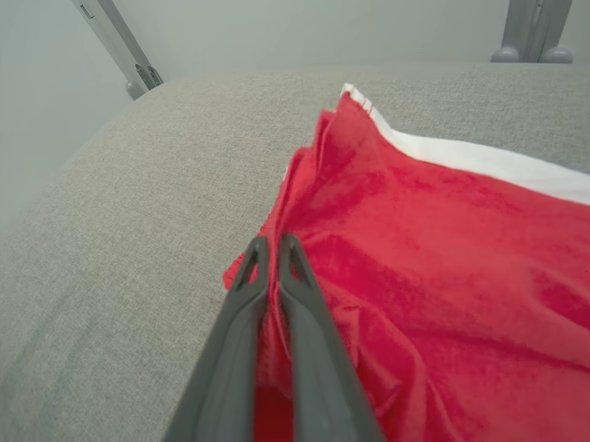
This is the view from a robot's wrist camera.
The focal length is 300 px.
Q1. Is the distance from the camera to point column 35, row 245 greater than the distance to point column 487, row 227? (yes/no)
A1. Yes.

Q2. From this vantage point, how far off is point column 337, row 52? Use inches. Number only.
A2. 25.3

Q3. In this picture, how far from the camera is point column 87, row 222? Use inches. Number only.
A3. 11.0

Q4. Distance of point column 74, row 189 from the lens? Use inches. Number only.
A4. 13.0

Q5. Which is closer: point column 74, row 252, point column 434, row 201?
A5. point column 434, row 201

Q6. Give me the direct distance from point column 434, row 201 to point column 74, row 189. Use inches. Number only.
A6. 14.6

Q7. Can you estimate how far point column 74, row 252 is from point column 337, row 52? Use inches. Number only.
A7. 24.2

